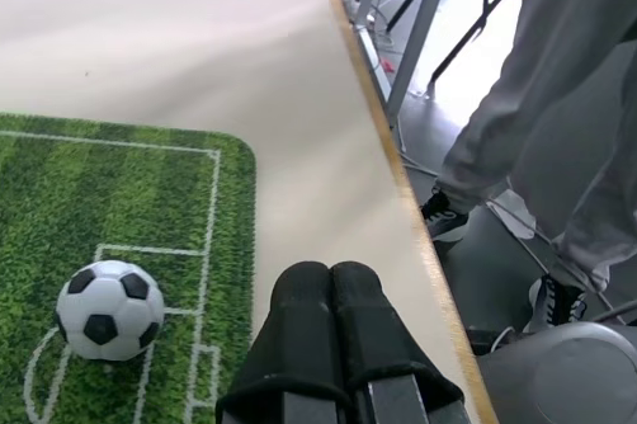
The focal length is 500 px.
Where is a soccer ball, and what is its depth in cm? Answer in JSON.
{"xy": [108, 316], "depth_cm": 11.3}
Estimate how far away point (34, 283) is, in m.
0.14
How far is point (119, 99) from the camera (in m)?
0.20
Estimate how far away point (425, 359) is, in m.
0.07
